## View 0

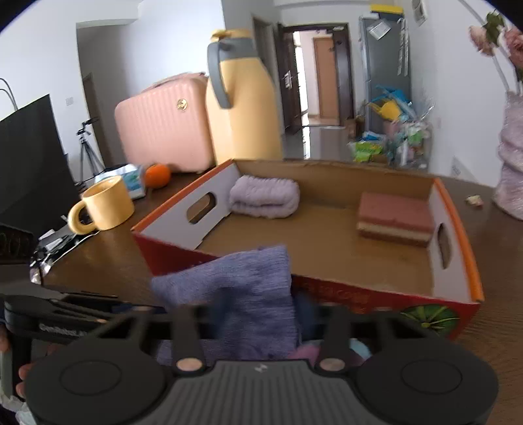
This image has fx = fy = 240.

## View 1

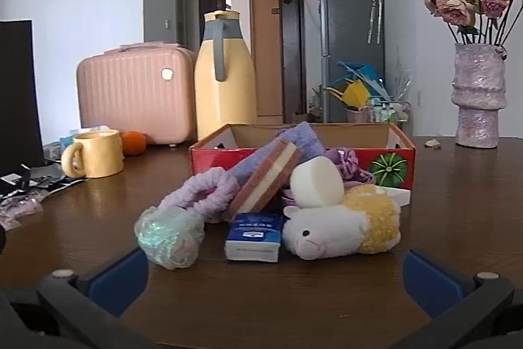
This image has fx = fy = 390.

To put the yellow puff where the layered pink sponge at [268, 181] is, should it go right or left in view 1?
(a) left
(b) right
a
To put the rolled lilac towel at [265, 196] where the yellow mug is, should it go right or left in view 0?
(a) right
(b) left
b
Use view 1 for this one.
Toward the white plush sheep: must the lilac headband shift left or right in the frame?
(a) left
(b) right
b
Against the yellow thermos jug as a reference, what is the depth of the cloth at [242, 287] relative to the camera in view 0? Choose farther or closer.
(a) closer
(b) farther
a
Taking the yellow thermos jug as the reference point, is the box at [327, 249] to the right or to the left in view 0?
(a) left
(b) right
b
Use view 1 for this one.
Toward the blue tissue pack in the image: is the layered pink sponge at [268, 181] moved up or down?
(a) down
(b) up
a
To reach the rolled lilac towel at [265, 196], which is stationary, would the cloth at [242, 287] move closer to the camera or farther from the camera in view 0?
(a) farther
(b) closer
a
